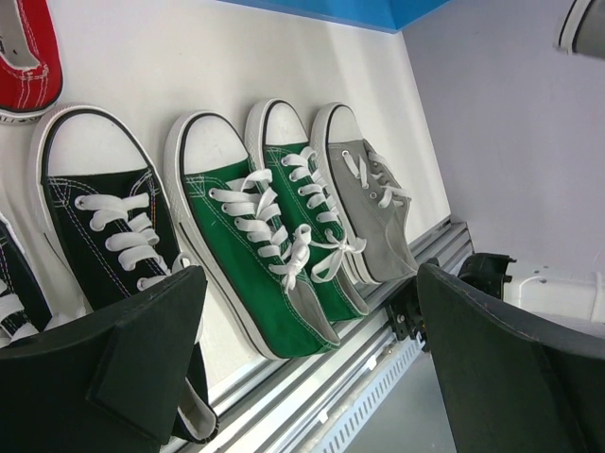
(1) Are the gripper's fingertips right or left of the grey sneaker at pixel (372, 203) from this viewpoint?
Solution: Left
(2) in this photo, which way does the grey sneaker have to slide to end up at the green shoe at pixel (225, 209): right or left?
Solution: Left
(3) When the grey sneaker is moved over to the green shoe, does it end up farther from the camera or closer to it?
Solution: Closer
